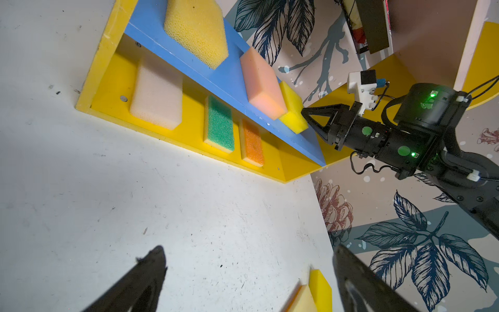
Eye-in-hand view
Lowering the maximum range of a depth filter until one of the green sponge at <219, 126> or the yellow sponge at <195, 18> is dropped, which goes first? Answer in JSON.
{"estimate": "the green sponge"}

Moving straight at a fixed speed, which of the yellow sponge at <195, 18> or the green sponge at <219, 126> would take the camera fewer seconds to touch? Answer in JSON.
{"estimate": "the yellow sponge"}

